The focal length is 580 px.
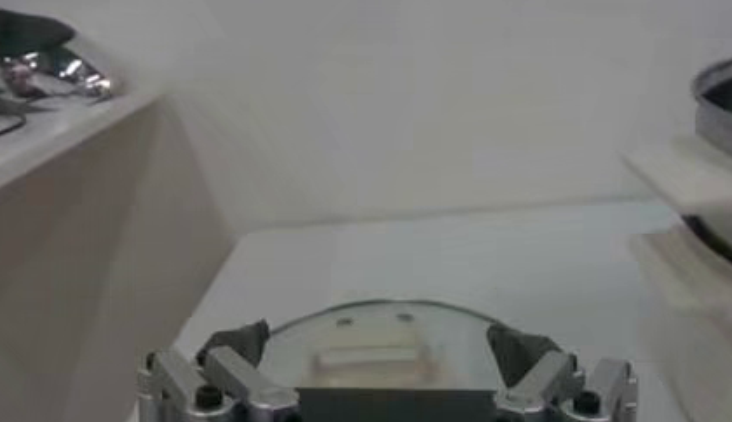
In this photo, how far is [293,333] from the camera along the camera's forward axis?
1.706 ft

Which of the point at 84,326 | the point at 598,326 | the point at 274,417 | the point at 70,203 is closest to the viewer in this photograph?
the point at 274,417

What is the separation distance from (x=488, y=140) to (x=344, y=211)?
0.202 m

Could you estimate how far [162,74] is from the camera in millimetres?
695

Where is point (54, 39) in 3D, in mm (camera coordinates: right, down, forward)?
(-346, -190, 624)

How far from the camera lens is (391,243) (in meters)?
0.668

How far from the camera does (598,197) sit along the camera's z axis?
27.48 inches

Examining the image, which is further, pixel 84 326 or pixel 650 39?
pixel 84 326

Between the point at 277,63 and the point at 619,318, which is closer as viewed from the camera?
the point at 619,318

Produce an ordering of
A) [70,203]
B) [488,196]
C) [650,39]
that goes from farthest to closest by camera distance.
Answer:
[70,203] → [488,196] → [650,39]

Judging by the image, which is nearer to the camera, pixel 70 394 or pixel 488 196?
pixel 488 196

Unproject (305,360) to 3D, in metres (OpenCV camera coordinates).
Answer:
(-0.051, 0.124, 0.484)

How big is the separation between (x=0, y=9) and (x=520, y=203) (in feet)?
2.130

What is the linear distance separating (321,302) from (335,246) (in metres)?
0.118

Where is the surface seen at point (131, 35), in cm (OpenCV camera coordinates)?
(-28.3, -21.1, 68.1)

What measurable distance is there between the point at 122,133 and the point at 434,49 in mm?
408

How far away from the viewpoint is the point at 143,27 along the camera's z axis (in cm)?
67.5

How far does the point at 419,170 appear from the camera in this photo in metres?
0.709

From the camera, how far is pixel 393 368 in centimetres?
40.5

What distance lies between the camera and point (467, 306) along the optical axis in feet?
1.770

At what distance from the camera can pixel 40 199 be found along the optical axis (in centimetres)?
78.0

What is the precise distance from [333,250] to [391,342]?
278 mm

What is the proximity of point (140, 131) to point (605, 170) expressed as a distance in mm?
579
